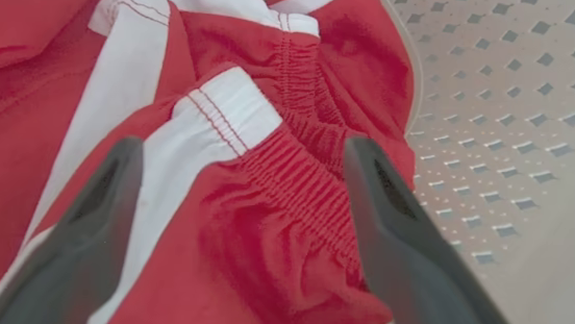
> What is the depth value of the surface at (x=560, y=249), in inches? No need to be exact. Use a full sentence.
The estimated depth of the surface at (x=560, y=249) from the camera is 6 inches.
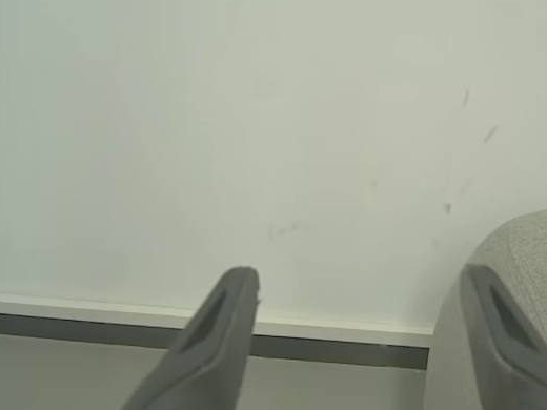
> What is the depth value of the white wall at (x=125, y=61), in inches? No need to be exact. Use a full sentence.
The estimated depth of the white wall at (x=125, y=61) from the camera is 23 inches.
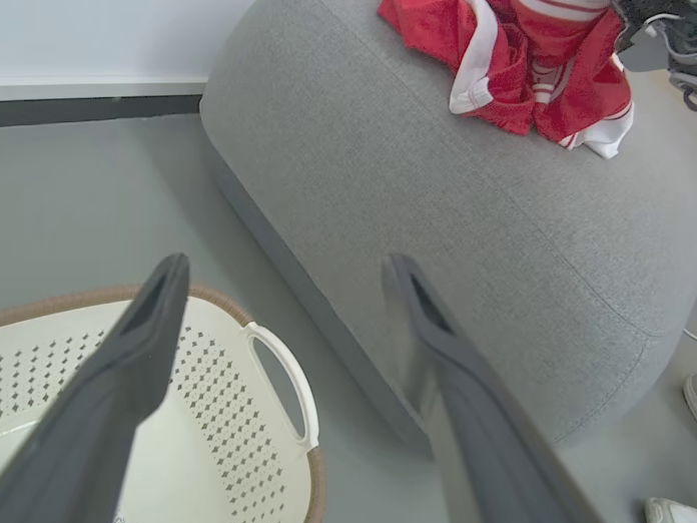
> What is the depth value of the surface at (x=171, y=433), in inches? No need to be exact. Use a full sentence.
The estimated depth of the surface at (x=171, y=433) from the camera is 18 inches.
